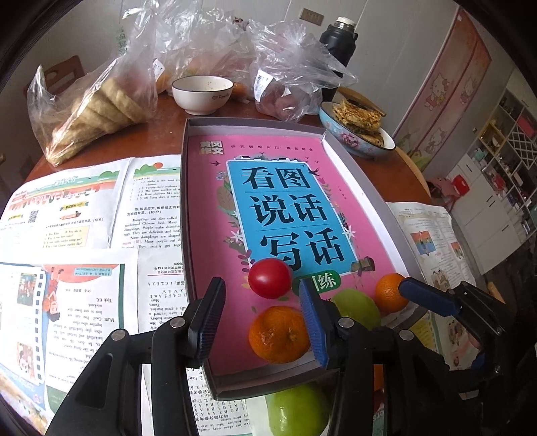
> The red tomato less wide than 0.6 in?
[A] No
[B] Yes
[A] No
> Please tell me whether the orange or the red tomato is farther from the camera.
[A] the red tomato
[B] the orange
[A] the red tomato
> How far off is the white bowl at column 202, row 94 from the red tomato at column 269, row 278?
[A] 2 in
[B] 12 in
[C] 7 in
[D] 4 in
[B] 12 in
